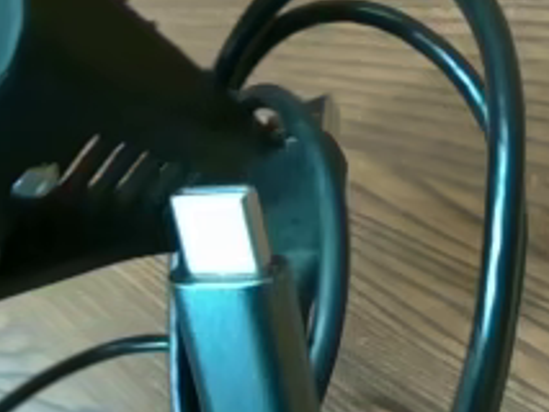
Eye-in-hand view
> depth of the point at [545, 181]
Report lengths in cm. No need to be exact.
29 centimetres or so.
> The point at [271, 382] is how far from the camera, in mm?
Estimated at 81 millimetres.
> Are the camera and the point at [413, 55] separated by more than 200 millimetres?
yes
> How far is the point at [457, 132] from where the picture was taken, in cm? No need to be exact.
32 centimetres.
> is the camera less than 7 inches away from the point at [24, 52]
yes
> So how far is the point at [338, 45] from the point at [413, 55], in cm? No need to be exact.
Roughly 4 centimetres.
